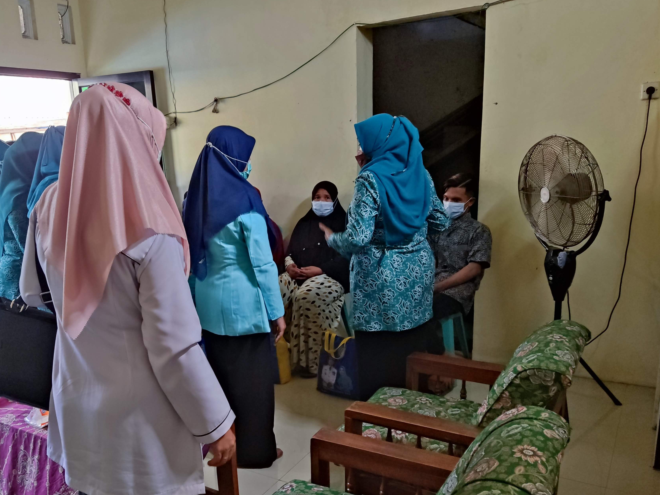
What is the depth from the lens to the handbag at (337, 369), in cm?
335.5
